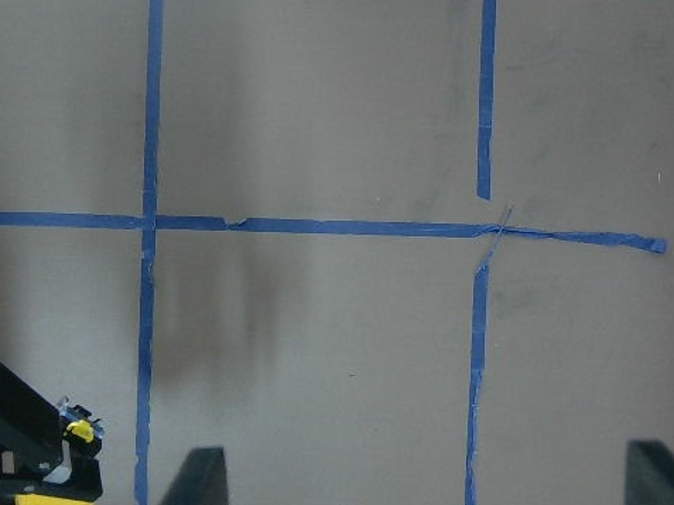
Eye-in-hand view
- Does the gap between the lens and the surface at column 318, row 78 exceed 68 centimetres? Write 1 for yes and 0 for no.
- 0
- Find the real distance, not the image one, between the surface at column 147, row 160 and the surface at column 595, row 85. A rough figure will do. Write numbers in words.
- thirty-three centimetres
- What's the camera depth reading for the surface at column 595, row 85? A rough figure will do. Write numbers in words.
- forty-six centimetres
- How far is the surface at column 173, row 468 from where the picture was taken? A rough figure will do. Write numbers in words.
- fifty centimetres
